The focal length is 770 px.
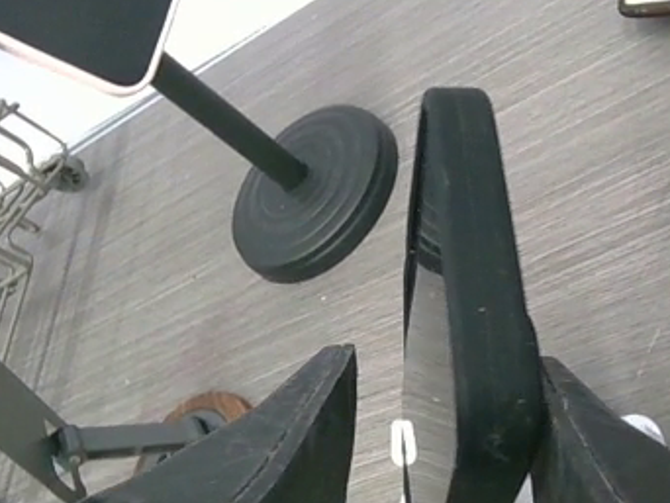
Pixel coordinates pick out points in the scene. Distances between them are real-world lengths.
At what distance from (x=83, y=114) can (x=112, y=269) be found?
7.72 inches

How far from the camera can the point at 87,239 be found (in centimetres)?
61.0

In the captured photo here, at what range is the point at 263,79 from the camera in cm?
55.6

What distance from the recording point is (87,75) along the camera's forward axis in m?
0.327

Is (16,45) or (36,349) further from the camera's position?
(36,349)

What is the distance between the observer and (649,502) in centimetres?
7.3

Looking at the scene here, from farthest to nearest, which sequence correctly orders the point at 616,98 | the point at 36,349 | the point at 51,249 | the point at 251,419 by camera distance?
the point at 51,249
the point at 36,349
the point at 616,98
the point at 251,419

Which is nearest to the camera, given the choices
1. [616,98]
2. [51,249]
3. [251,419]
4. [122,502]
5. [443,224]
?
[122,502]

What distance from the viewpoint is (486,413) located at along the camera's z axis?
0.109 m

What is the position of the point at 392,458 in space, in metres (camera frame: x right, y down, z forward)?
(0.025, 0.088, 0.322)

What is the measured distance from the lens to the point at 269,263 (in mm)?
425

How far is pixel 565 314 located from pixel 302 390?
207mm

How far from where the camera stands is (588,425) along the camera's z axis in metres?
0.099

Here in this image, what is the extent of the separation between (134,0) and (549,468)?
28.9cm

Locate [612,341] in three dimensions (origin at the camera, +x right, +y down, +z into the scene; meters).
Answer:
(0.107, 0.035, 0.283)

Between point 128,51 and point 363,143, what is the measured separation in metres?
0.133

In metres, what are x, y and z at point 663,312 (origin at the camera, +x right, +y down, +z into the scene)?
(0.124, 0.023, 0.275)

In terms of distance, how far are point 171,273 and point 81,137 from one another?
258 mm

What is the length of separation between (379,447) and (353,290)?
9.0 cm

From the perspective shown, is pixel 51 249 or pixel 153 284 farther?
pixel 51 249

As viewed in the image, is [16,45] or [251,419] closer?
[251,419]

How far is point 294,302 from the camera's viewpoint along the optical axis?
0.418m

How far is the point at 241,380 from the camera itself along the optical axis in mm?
415
